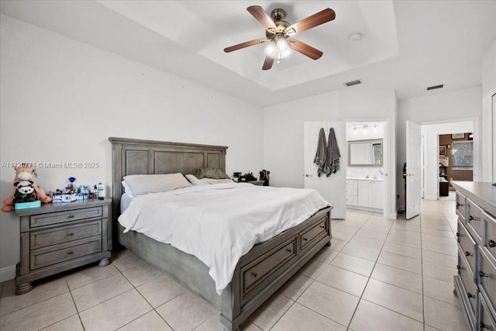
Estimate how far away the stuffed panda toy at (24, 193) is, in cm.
203.5
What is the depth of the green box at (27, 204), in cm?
199.8
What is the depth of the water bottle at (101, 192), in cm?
267.4
